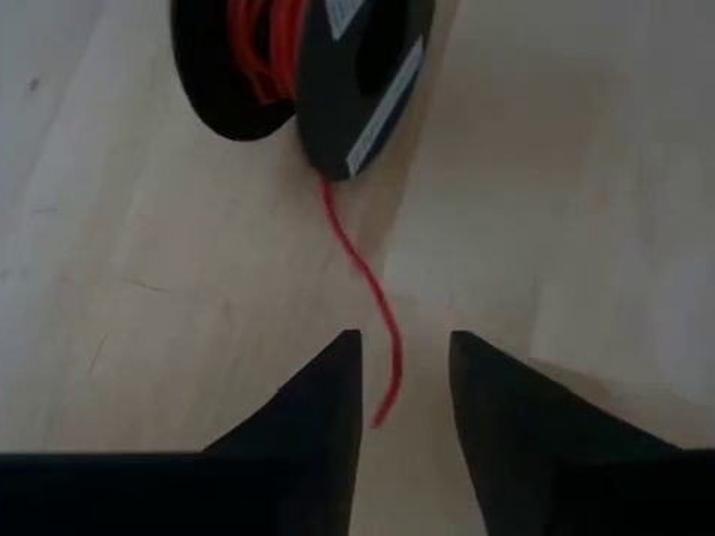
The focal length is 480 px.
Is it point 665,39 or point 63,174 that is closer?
point 665,39

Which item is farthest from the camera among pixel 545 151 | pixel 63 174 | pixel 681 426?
pixel 63 174

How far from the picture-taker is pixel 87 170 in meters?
0.16

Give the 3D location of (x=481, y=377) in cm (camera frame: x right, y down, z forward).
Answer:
(2.2, 1.9, 8.3)

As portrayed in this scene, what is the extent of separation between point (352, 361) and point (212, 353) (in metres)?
0.06

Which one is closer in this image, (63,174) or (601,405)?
(601,405)

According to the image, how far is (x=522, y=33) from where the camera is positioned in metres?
0.14

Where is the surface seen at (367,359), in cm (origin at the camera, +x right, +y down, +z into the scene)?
(0.3, 2.5, 13.0)

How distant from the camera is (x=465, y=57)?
0.15 meters

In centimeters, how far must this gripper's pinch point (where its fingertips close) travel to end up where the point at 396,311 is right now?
2.4

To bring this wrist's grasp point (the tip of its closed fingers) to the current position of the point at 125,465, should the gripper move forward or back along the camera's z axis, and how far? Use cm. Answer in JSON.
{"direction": "back", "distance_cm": 7.4}

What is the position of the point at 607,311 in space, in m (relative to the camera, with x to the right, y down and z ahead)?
(0.063, 0.011, 0.121)

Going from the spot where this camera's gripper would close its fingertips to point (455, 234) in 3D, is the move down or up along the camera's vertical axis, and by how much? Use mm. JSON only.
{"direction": "up", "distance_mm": 29}

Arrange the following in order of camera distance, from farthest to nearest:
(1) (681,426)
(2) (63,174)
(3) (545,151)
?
(2) (63,174) > (3) (545,151) > (1) (681,426)

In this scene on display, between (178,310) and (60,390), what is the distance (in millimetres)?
44

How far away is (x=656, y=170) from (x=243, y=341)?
0.12m

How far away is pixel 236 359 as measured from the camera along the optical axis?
0.450 ft

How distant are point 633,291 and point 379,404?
71 millimetres

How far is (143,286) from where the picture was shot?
14.9cm

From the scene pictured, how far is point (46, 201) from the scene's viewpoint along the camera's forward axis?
164 millimetres

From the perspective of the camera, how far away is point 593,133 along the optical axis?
133 mm

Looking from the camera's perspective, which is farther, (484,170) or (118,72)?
(118,72)

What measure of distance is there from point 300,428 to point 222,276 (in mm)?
89

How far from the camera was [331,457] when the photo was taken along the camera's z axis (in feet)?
0.22

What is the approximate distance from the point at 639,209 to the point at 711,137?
0.03 meters

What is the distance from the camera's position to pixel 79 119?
169 millimetres

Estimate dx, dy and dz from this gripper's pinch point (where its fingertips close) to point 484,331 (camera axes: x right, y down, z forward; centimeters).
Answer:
(2.2, -0.3, 1.7)
